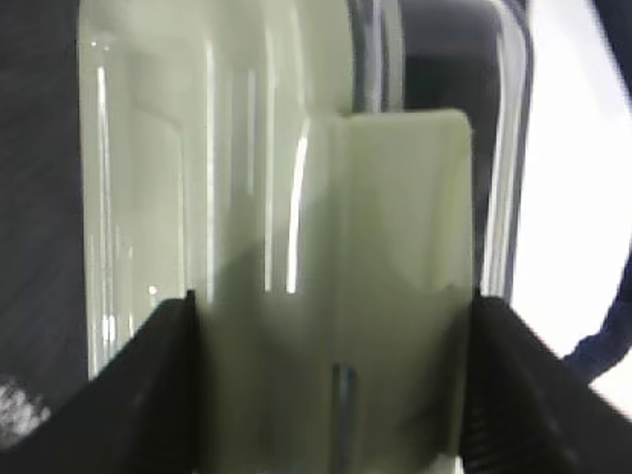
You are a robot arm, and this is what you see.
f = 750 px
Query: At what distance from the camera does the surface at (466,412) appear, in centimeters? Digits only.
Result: 10.8
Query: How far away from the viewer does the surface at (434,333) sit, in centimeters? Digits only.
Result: 10.1
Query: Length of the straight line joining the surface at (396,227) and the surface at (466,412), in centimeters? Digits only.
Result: 3.1
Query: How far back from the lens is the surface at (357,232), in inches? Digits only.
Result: 3.6
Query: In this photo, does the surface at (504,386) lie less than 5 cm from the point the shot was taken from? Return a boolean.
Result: False
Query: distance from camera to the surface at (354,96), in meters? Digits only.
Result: 0.092
